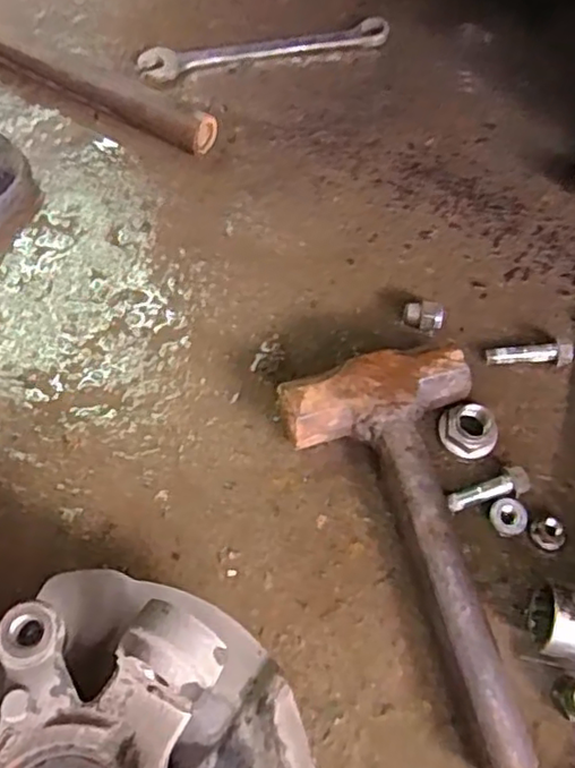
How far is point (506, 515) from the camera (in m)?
0.446
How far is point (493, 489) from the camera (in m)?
0.449
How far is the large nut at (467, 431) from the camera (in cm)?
47.1
